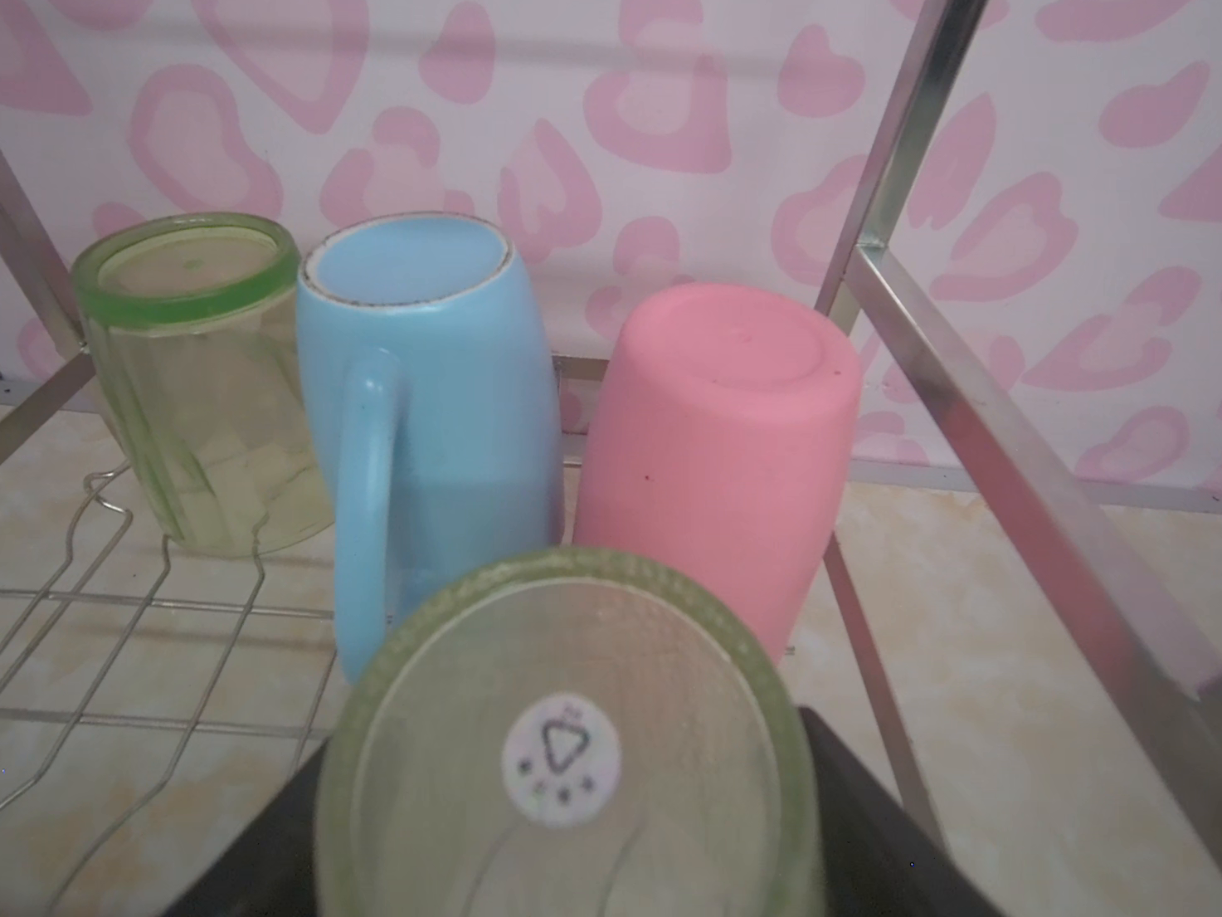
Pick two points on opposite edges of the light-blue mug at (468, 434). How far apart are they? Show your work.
True size ≈ 7.0 cm
Edges: (316, 455), (558, 423)
Size in pixels = sqrt((558 - 316)^2 + (455 - 423)^2) = 244 px
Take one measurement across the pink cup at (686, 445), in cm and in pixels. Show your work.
True size ≈ 6.4 cm
Edges: (594, 413), (839, 499)
Size in pixels = sqrt((839 - 594)^2 + (499 - 413)^2) = 260 px
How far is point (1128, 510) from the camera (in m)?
0.326
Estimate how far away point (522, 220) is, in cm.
28.4
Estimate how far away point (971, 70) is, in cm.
23.6
